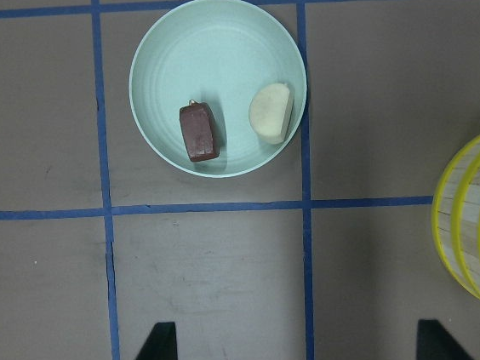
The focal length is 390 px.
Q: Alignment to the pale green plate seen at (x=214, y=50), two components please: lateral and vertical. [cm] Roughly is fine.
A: The gripper is lined up with the pale green plate seen at (x=214, y=50) once it moves 7 centimetres left and 19 centimetres up.
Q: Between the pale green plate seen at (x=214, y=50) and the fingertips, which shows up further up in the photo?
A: In the photo, the pale green plate seen at (x=214, y=50) appears further up.
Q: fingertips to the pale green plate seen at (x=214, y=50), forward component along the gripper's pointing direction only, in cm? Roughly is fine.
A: Depth-wise, along the approach, the pale green plate seen at (x=214, y=50) lies in front of the fingers by 32 centimetres.
